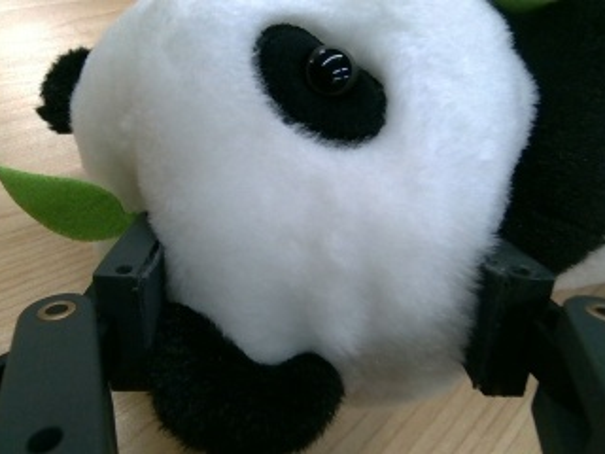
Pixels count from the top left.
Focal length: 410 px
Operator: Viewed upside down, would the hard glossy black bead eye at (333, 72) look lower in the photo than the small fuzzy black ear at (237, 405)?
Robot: yes
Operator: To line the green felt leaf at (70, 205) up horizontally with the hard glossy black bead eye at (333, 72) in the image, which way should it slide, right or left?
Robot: right
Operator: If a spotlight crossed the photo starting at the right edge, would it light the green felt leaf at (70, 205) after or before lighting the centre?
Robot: after
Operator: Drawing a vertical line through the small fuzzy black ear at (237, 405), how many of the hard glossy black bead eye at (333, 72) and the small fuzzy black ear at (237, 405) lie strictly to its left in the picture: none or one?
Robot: none
